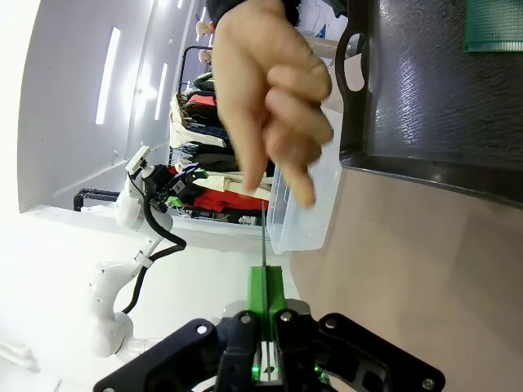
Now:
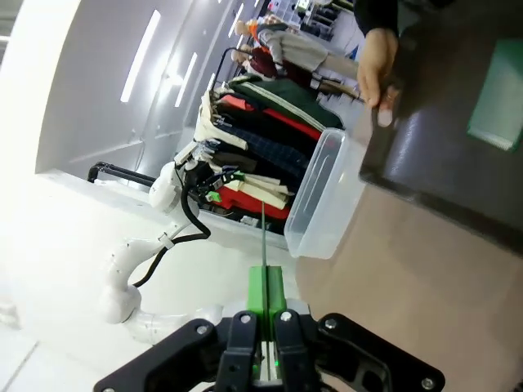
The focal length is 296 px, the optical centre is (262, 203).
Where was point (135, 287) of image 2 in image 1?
[124, 313]
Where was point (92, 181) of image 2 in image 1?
[79, 210]
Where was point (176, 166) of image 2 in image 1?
[131, 175]
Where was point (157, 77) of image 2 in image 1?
[129, 94]
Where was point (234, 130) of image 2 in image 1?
[208, 129]
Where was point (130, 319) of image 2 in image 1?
[122, 349]
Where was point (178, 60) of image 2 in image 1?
[148, 73]
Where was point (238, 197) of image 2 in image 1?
[227, 197]
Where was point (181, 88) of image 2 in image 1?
[158, 100]
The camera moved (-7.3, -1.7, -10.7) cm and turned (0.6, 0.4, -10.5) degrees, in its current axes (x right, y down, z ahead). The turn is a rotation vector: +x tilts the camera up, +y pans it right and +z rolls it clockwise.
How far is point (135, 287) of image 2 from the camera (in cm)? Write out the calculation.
Same point in image 1: (124, 313)
Lens distortion: too large to triangulate
Depth ~ 100.3 cm
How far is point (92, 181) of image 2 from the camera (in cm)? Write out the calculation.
Same point in image 1: (79, 210)
Lens distortion: too large to triangulate
Depth ~ 210.3 cm
